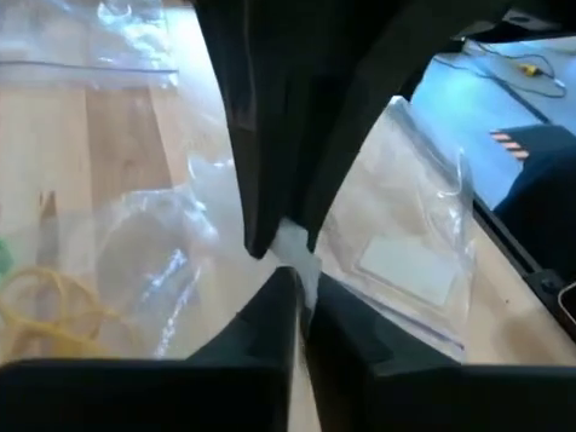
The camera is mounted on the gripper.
1. Please give distance of point (63,297) from point (216,24). In millimeters, please. Return JSON.
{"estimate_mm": 135}
2. Point (63,297) or point (216,24): which one is nearer the camera? Return JSON.
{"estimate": "point (216,24)"}
3. Distance of point (163,284) from camera < 90 mm? Return JSON.
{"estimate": false}
4. is point (160,341) behind point (522,105) depth-wise
Return JSON.
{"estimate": false}
5. Tell me how far into the scene point (320,136) sits, measured from the camera. In millimeters, please. Return JSON.
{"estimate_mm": 100}
6. What's the as-the-crow-flies distance from point (163,284) to point (522,105)? In millimeters, please. Return JSON.
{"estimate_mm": 1988}
